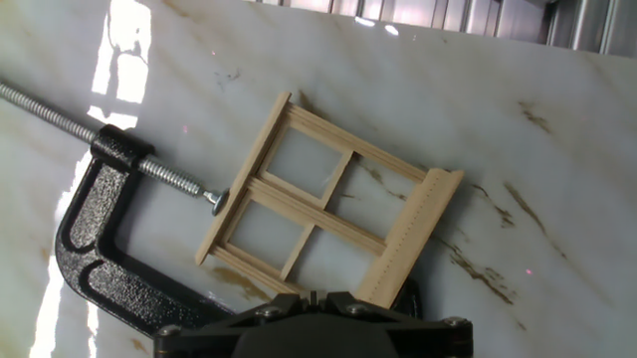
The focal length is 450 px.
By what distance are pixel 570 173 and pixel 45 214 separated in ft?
1.363

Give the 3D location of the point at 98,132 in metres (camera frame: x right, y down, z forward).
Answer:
(-0.170, -0.032, 0.343)

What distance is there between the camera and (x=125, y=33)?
0.363 metres

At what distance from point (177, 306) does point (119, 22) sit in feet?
0.757

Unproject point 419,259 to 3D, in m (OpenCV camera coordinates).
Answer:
(0.075, 0.065, 0.347)

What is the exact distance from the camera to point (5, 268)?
375 millimetres

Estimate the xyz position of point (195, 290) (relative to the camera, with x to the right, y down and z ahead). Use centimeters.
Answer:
(-10.2, 9.3, 36.3)

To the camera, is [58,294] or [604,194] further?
[58,294]

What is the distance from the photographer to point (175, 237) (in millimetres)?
363

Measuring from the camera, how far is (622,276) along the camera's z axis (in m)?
0.336

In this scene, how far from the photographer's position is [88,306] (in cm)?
37.0

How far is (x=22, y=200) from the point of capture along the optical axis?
37.3 centimetres

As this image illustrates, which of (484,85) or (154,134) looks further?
(154,134)

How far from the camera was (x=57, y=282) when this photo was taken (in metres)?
0.372

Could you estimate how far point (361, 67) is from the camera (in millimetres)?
348

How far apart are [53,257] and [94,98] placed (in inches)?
5.28

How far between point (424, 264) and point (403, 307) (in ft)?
0.126

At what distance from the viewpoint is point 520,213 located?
0.340m

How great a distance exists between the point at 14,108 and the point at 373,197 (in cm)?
30.4

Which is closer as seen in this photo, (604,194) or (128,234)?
(604,194)

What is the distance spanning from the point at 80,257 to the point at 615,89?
426 mm
